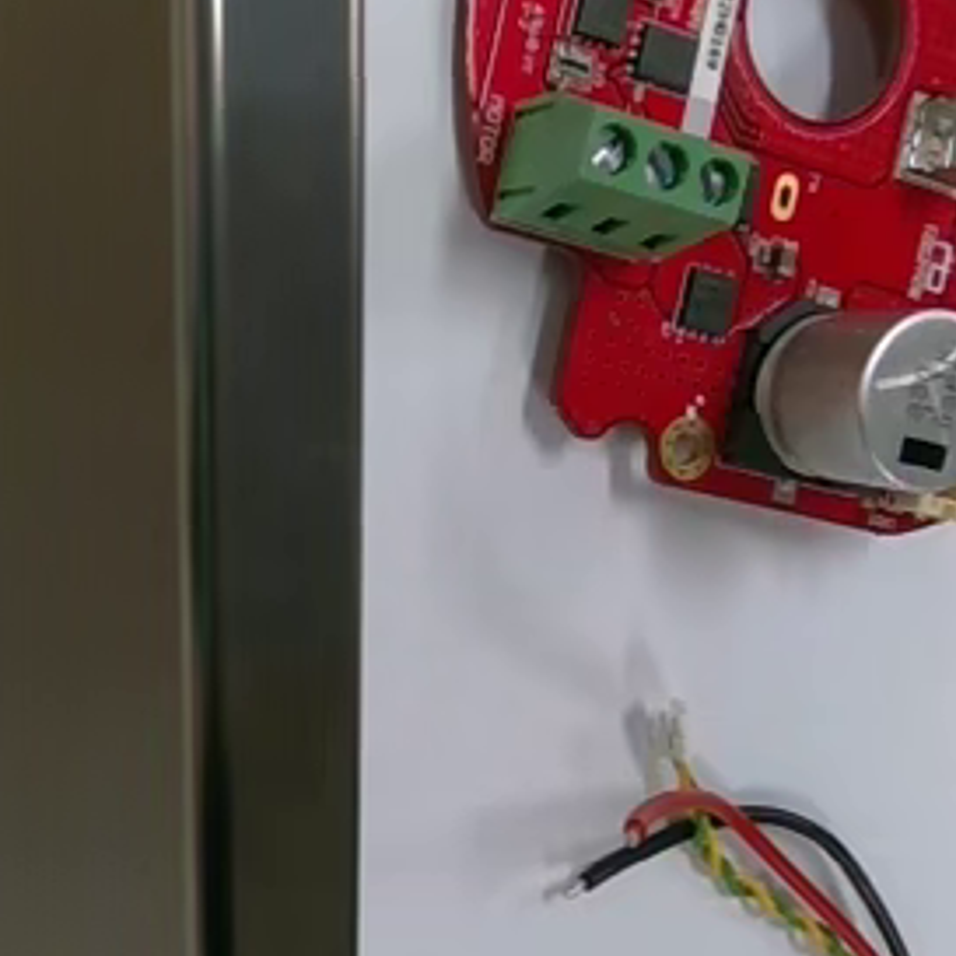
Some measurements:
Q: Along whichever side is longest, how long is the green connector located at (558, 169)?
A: Probably 0.023 m.
